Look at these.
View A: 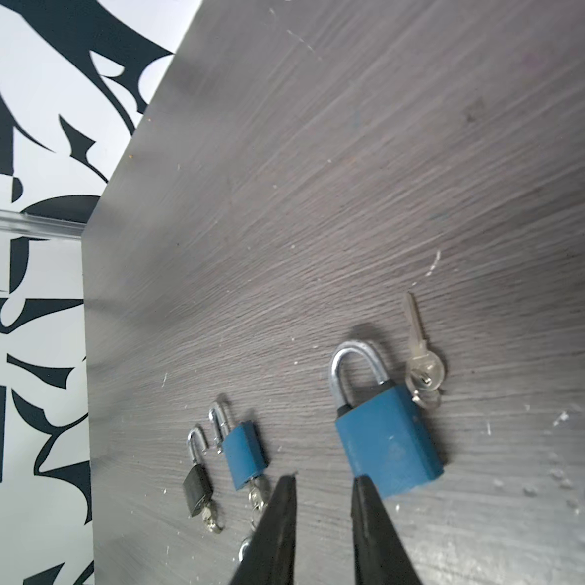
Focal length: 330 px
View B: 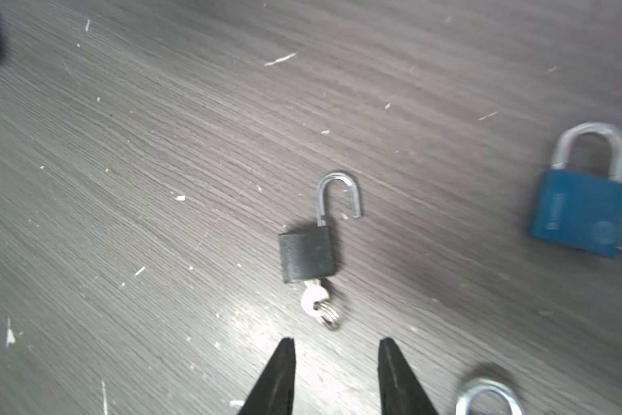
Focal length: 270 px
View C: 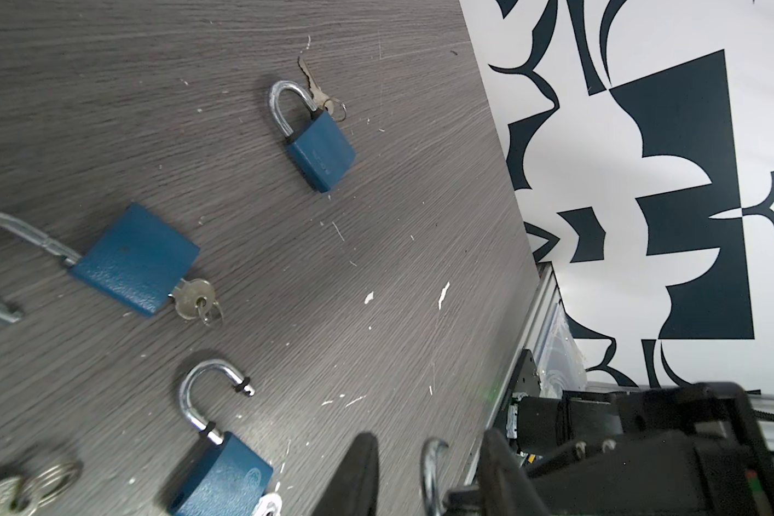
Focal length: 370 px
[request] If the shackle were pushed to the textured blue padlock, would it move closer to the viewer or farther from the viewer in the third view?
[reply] farther
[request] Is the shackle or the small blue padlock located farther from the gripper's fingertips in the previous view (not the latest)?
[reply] shackle
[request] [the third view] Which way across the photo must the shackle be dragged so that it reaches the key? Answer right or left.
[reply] right
